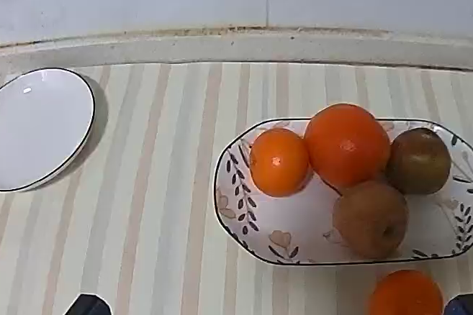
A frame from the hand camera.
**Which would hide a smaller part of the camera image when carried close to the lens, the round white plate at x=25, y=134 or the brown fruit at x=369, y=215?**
the brown fruit

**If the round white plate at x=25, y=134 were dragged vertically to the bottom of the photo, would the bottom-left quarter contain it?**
yes

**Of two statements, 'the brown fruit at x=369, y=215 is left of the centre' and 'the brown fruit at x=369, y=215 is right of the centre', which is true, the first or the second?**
the second

